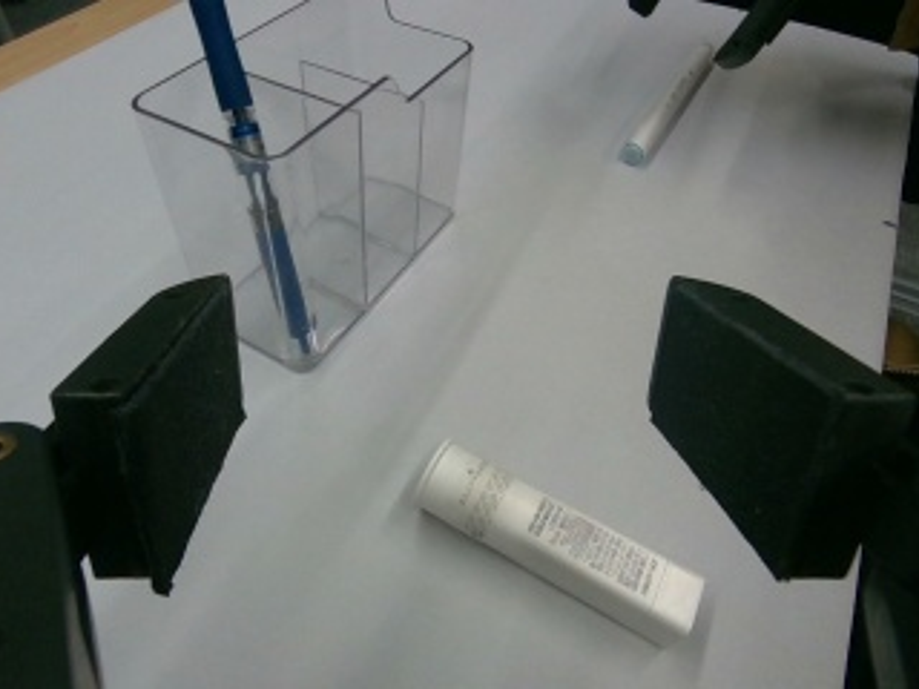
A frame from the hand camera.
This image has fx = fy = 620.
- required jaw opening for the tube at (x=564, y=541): 0.023 meters.
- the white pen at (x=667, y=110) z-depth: 0.367 meters.
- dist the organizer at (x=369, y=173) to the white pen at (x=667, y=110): 0.237 meters.
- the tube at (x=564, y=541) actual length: 0.089 meters.
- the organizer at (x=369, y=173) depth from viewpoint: 0.223 meters.
